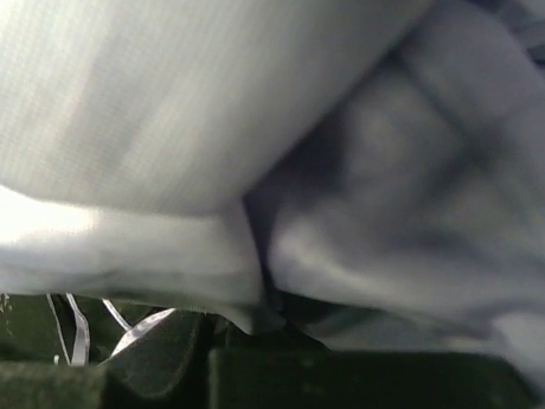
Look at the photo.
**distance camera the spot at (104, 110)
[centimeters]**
5.9 cm

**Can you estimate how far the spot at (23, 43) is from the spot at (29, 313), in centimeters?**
20.7 cm

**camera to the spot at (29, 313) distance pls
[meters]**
0.232 m

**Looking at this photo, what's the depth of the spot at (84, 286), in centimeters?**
7.6 cm

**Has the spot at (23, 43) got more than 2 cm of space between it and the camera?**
yes

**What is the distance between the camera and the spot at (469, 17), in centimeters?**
7.2 cm

